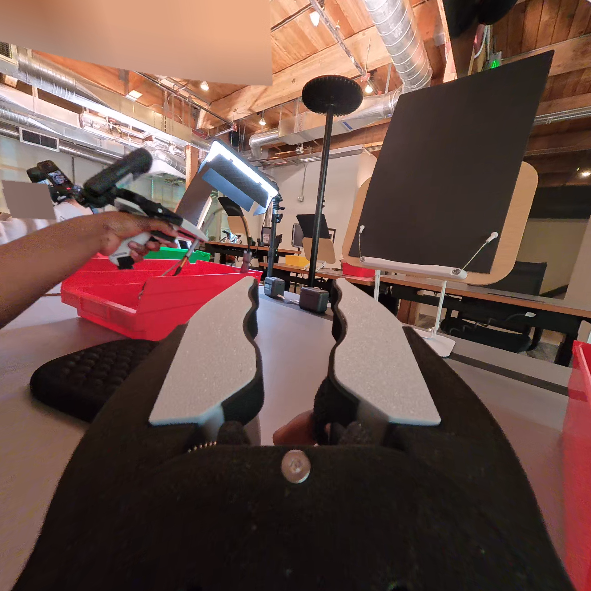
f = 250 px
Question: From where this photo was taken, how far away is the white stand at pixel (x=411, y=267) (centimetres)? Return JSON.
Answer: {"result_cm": 51.3}

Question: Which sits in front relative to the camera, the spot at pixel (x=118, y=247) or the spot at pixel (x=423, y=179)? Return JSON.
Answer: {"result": "spot at pixel (x=118, y=247)"}

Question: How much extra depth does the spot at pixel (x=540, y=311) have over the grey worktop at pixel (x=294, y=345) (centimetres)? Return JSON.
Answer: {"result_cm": 90.2}

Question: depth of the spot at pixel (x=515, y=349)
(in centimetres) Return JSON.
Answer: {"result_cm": 159.3}

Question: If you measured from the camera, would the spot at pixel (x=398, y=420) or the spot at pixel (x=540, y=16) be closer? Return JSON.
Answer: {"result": "spot at pixel (x=398, y=420)"}

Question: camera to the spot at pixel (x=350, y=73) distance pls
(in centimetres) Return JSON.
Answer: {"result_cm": 303.3}

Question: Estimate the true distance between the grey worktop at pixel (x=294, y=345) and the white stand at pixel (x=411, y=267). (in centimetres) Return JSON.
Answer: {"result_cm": 29.3}

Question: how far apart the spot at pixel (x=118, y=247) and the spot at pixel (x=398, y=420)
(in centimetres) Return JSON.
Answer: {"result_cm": 46.3}

